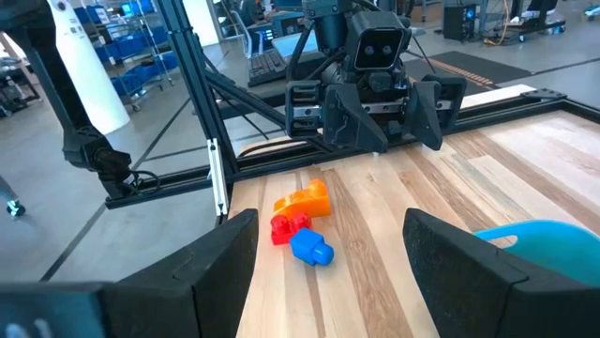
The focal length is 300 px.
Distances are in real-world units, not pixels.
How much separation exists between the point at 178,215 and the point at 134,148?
165.8 cm

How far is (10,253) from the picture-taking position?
2.114 m

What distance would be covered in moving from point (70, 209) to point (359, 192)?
2.849 meters

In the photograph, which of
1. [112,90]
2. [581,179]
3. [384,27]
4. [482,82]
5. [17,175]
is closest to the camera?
[384,27]

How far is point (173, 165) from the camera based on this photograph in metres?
2.783

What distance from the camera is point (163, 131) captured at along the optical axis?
365.2cm

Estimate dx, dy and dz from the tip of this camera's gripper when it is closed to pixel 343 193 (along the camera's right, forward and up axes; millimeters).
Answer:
(61, 435, -24)

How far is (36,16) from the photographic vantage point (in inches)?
19.24

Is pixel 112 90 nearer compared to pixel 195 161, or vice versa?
pixel 195 161

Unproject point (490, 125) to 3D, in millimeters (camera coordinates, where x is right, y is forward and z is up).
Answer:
(401, 644, 96)

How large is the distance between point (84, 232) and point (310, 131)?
8.175 feet

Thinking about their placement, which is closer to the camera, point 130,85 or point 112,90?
point 112,90

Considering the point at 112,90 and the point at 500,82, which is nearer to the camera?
the point at 500,82

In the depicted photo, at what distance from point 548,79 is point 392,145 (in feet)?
10.185

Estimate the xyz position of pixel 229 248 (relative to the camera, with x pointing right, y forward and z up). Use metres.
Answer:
(-0.019, 0.075, -0.020)

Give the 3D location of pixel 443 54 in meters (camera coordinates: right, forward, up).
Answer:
(1.902, 4.078, 1.560)

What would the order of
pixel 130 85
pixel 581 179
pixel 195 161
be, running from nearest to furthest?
pixel 581 179 → pixel 195 161 → pixel 130 85

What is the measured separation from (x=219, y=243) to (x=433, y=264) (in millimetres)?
59

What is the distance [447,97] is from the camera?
0.320 metres

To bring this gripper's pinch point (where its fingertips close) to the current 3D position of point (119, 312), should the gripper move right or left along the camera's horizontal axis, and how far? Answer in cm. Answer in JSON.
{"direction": "left", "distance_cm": 3.4}

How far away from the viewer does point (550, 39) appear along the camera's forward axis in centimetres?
373.6

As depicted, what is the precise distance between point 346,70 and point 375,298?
26.2 centimetres

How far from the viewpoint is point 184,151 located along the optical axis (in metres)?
3.034

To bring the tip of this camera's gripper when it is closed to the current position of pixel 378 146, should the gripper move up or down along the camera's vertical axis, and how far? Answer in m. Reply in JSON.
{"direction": "up", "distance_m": 0.038}

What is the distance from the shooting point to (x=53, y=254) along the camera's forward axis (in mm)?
2008

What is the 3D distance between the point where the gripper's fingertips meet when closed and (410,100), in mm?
233

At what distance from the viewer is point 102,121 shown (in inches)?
151.43
